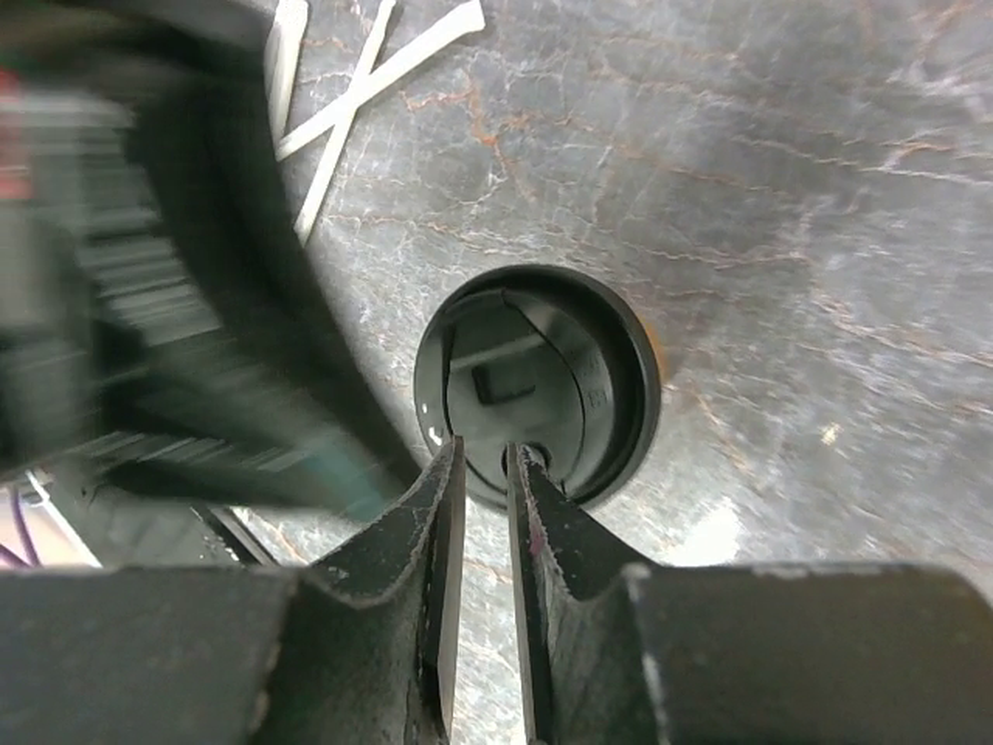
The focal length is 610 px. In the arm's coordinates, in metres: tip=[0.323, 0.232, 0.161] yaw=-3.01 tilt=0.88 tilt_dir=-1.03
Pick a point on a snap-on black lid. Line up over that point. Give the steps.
Snap-on black lid: pixel (536, 357)
Going straight down, the gripper lands at: (553, 428)
Offset right in the picture ≈ -0.005 m
Offset up in the picture ≈ 0.022 m
Picture right, in the arm's axes = (cos(yaw), sin(yaw)) = (cos(-3.01), sin(-3.01)) = (-0.991, -0.131)
Picture up, in the arm's axes = (-sin(yaw), cos(yaw)) = (0.131, -0.991)
Move = offset right × picture right + offset up × picture up = -0.005 × (-0.991, -0.131) + 0.022 × (0.131, -0.991) = (0.008, -0.021) m
New position = tip + move = (0.323, 0.232) + (0.008, -0.021) = (0.331, 0.211) m
Distance to move = √(0.008² + (-0.021)²) = 0.022 m
Lined up to begin with (within 0.02 m)? 0.022 ≥ 0.02, so no
